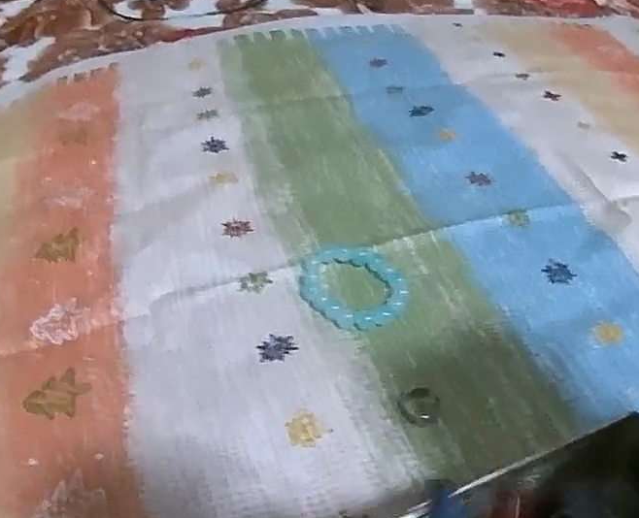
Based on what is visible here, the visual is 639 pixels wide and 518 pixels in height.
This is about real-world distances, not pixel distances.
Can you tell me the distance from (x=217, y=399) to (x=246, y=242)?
128mm

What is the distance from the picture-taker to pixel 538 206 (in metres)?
0.43

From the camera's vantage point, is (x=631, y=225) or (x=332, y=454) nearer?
(x=332, y=454)

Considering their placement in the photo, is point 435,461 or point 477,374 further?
point 477,374

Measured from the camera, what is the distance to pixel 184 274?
0.39 meters

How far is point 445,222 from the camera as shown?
41.8 cm

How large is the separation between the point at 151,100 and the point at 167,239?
0.23 metres

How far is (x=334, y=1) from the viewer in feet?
2.59

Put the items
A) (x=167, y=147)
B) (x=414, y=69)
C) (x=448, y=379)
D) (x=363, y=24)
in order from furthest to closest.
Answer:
(x=363, y=24)
(x=414, y=69)
(x=167, y=147)
(x=448, y=379)

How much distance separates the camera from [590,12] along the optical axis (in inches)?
32.97

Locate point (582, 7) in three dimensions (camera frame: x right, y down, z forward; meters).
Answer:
(0.390, -0.427, 0.847)

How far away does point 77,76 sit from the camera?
0.64 metres

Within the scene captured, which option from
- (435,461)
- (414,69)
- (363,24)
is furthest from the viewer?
(363,24)

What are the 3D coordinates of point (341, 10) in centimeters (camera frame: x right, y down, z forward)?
(0.9, -33.3, 75.8)

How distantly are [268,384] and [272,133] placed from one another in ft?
0.87

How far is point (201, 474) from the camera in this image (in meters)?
0.28

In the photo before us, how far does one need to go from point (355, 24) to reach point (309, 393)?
1.797 feet

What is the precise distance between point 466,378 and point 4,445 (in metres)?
0.27

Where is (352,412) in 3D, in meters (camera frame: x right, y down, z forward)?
(0.015, 0.078, 0.299)

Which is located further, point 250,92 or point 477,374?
point 250,92

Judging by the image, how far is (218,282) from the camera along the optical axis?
1.243 feet

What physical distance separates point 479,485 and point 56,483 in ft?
0.70

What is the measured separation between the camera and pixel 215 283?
0.38 m
